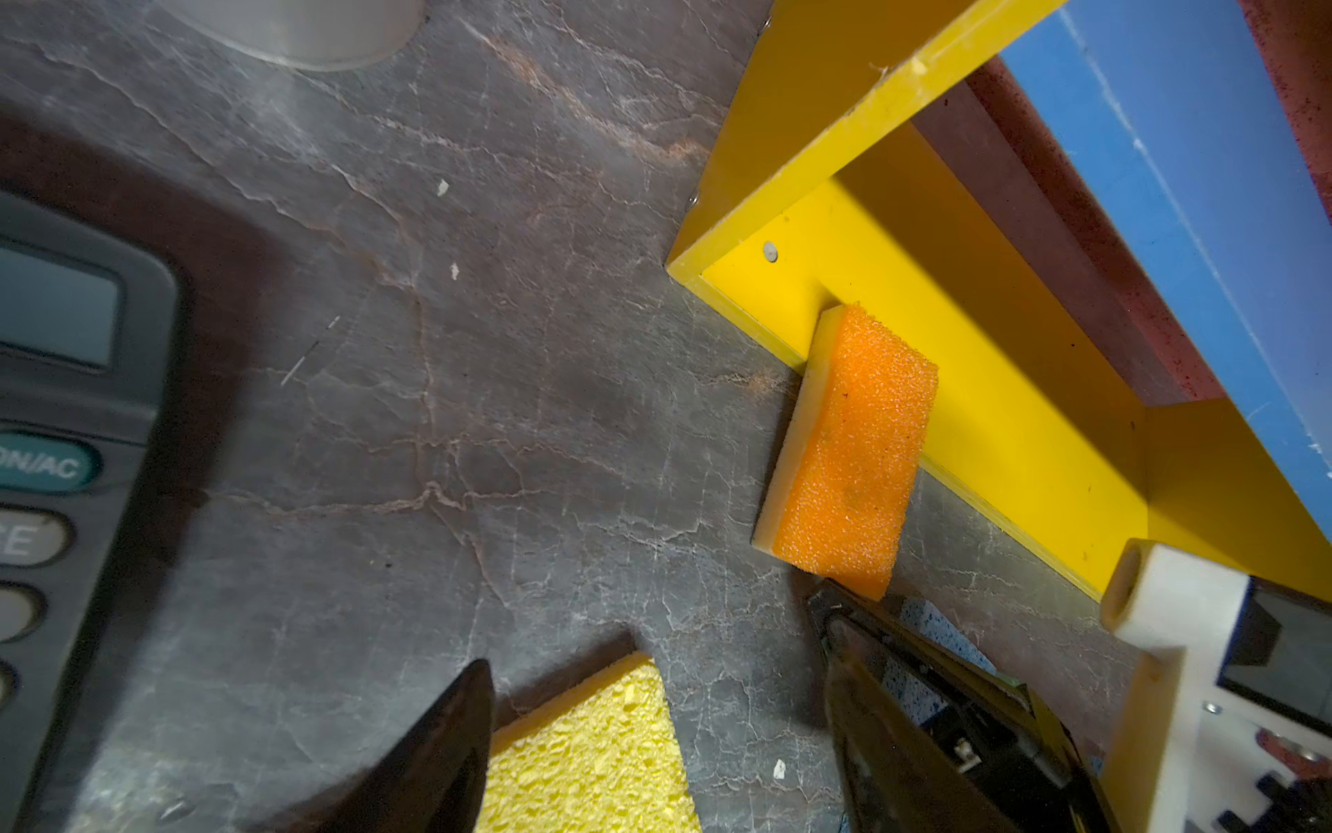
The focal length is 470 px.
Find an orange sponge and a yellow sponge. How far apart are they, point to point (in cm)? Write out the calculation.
Orange sponge: pixel (850, 446), depth: about 21.7 cm
Yellow sponge: pixel (590, 757), depth: about 15.3 cm
Gap across the image: about 14.3 cm
Depth gap = 21.7 - 15.3 = 6.4 cm
Straight-line distance = sqrt(gap across the image^2 + depth gap^2) = sqrt(14.3^2 + 6.4^2) = 15.7 cm
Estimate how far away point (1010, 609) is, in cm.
31.3
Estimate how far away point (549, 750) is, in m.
0.147
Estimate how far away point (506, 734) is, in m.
0.148
